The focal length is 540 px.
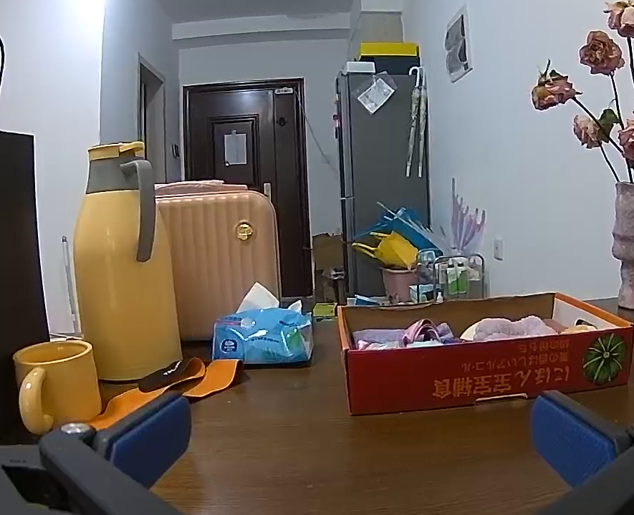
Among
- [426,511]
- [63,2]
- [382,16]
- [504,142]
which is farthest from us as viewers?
[382,16]

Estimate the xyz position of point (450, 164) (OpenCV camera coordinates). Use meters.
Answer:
(0.745, -0.528, 2.924)

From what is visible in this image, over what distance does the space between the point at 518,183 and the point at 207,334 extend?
156.4 cm

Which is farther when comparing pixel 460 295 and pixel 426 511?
pixel 460 295

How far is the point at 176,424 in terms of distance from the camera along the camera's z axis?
129mm

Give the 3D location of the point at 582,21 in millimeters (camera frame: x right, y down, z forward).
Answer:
(777, -716, 1348)

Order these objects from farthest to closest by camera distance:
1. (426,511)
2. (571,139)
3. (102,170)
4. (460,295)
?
(460,295)
(571,139)
(102,170)
(426,511)

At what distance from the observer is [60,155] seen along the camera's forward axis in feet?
9.319

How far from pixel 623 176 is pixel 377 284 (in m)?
2.269

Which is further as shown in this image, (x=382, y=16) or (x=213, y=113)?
(x=213, y=113)

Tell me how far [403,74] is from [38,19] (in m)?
2.405

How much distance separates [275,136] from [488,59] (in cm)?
314.0

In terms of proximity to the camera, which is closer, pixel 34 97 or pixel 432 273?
pixel 432 273

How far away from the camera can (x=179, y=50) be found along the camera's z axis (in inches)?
194.24

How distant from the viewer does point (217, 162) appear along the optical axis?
5096 mm

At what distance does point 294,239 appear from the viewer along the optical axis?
16.977ft

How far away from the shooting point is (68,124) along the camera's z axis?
2.828 m

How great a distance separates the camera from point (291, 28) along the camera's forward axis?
4750 mm

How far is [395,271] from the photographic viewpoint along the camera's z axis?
10.122 feet

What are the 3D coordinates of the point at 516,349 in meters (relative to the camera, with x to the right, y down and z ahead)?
(0.203, 0.094, 0.518)

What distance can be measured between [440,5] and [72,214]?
2451mm

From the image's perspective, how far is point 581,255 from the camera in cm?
151.5

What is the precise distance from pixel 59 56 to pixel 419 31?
7.654 feet
